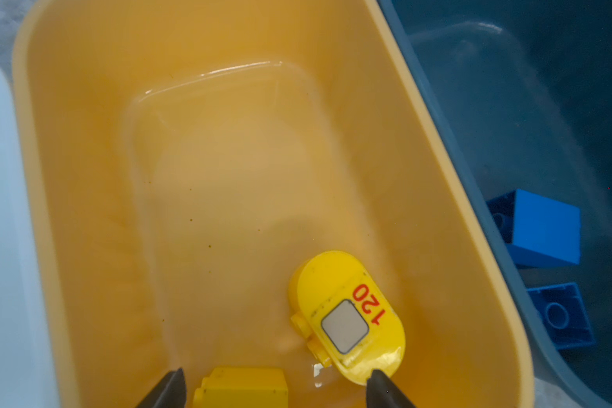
If a spotlight crossed the photo starting at the right edge, would it light the teal tub at (515, 94) before or after lighting the centre?
[1] after
[2] before
=> [2]
Which side of the image centre has room free of the teal tub at (515, 94), right or left?
[1] right
[2] left
=> [2]
